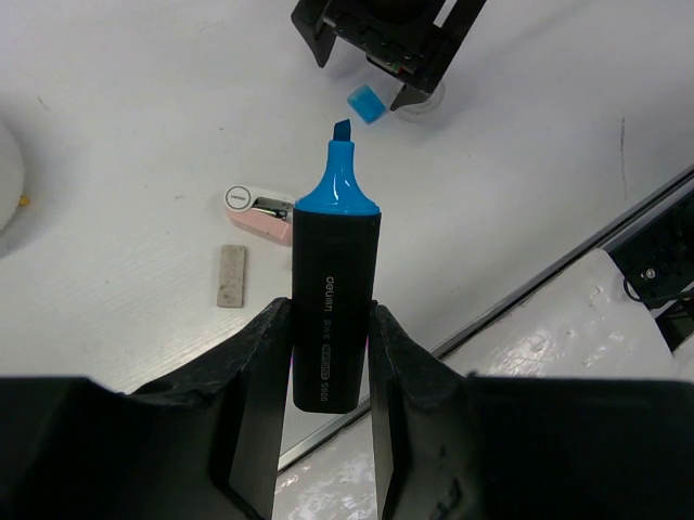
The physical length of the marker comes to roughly 10 cm.
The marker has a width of 3 cm.
